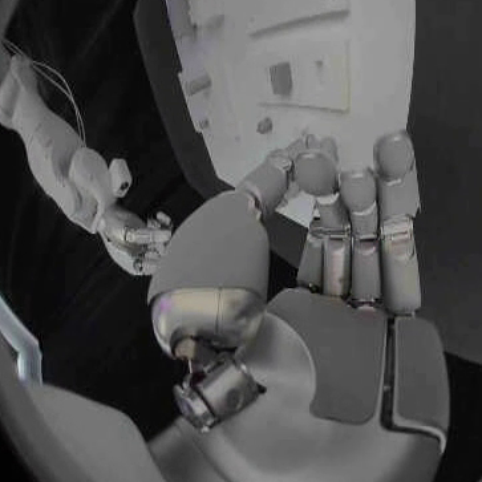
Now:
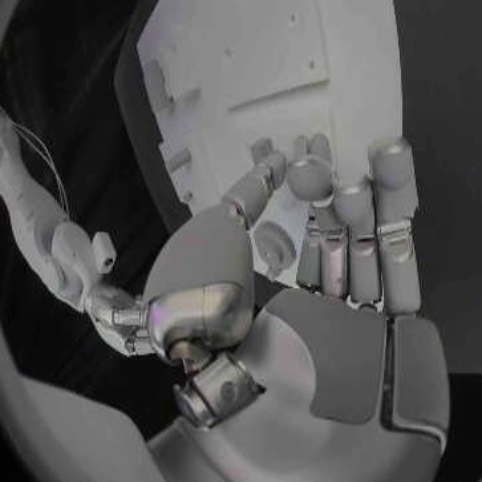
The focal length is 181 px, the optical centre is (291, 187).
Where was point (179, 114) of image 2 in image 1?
[201, 41]
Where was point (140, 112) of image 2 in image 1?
[160, 43]
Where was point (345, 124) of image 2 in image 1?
[361, 55]
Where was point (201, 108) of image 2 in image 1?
[224, 34]
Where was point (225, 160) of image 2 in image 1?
[243, 84]
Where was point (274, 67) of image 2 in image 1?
out of view
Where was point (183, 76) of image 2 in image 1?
[209, 2]
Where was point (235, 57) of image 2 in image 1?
out of view
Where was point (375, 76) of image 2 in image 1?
[392, 14]
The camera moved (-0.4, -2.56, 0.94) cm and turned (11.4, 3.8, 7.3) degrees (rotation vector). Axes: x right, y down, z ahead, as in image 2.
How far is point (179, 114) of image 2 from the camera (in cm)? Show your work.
Same point in image 1: (201, 41)
Lens distortion: too large to triangulate
Depth ≈ 23.1 cm
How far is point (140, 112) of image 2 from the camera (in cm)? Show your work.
Same point in image 1: (160, 43)
Lens distortion: too large to triangulate
Depth ≈ 32.6 cm
